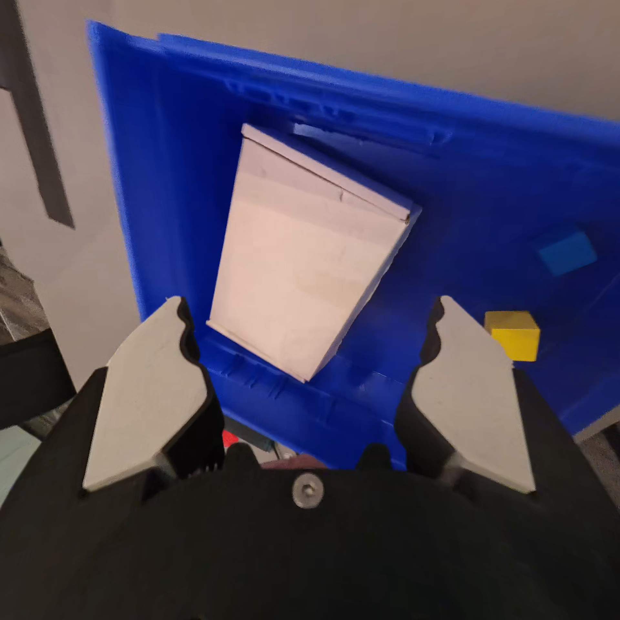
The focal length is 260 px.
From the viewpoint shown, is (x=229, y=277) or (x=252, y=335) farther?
(x=252, y=335)

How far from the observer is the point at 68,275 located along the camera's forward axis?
38.8 cm

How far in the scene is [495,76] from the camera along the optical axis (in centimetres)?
13.9

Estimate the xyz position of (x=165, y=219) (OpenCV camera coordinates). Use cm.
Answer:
(-9.2, -5.8, 16.6)

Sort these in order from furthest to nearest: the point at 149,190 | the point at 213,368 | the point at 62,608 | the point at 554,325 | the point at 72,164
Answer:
the point at 72,164 → the point at 213,368 → the point at 554,325 → the point at 149,190 → the point at 62,608

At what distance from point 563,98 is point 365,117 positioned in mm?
111

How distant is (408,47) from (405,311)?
0.167 meters

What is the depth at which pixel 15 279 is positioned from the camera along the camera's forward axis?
1.942m

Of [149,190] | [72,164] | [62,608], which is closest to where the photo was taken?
[62,608]

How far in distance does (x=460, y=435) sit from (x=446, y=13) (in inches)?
7.92

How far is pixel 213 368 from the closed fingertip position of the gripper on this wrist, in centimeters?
13.8

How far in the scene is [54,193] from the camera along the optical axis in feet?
1.021

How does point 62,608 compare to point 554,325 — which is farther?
point 554,325

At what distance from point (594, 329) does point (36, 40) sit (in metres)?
0.485

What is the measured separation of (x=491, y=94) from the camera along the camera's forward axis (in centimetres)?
14.3

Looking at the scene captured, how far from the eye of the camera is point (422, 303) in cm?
20.9

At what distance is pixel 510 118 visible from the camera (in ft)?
0.237

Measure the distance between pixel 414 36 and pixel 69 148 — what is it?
0.331 meters

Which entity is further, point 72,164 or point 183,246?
point 72,164

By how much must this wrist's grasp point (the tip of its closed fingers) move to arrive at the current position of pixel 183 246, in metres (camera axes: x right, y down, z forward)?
(-0.092, -0.036, 0.046)

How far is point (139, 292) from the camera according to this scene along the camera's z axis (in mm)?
173

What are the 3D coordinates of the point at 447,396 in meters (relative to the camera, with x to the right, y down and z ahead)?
(0.038, 0.024, 0.071)

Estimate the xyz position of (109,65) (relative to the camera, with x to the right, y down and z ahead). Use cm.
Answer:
(-8.5, -10.4, 11.1)

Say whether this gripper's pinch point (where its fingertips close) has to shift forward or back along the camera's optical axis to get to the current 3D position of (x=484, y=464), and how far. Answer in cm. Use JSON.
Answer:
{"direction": "back", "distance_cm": 8.6}

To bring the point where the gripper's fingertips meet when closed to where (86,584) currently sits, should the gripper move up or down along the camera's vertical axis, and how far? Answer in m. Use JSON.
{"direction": "down", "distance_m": 0.051}

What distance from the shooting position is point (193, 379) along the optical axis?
0.076 metres

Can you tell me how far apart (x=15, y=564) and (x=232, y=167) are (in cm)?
21.5
